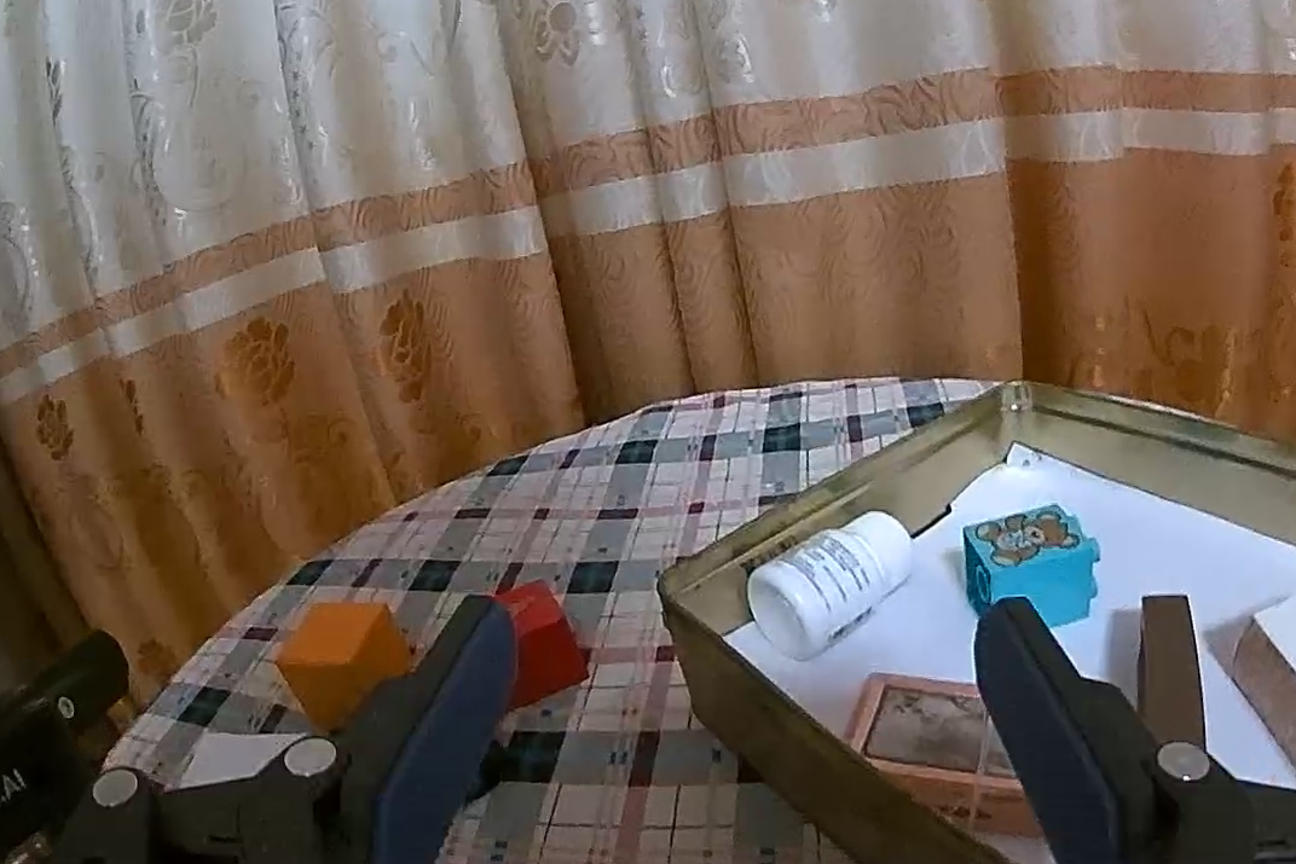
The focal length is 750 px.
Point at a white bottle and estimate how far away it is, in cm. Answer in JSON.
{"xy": [810, 592], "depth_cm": 23.8}
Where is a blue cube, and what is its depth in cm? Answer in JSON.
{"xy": [1039, 555], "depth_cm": 23.1}
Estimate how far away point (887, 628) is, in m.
0.257
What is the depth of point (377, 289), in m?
0.503
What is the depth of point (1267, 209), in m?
0.497
